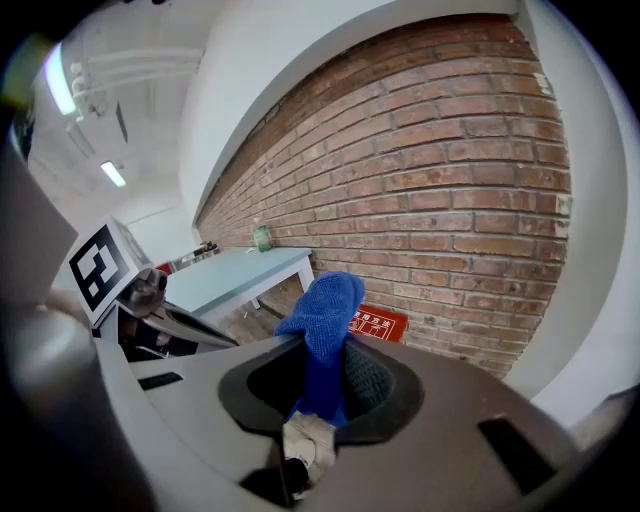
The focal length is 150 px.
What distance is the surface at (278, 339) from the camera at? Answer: It's about 0.086 metres away.
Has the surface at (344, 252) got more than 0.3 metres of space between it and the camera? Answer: yes
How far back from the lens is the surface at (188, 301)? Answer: About 0.449 metres.
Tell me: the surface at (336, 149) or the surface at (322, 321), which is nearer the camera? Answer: The surface at (322, 321) is in front.
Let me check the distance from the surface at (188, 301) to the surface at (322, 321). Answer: Roughly 0.628 metres in a straight line.
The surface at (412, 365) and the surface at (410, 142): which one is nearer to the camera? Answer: The surface at (412, 365), by the look of it.
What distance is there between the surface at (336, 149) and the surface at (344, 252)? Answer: Roughly 0.386 metres in a straight line.
